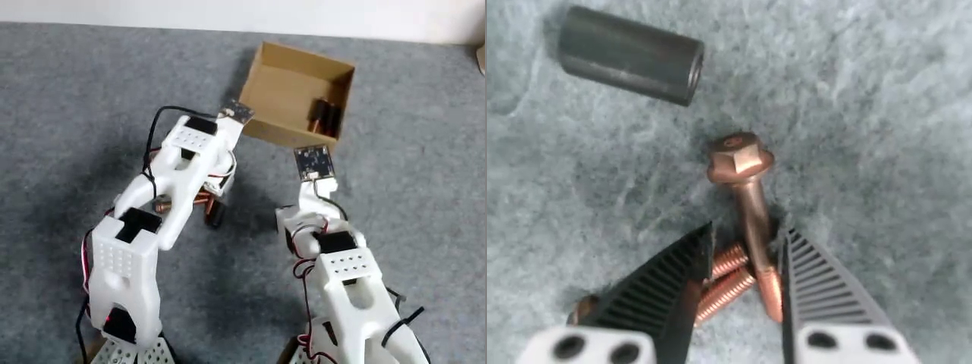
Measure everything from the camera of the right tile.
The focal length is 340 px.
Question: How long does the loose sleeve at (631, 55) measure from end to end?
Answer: 3.4 cm

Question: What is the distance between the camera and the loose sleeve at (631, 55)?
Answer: 8.2 cm

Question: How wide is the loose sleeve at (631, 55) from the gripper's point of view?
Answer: 1.6 cm

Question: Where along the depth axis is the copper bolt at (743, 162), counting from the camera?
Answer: 9.5 cm

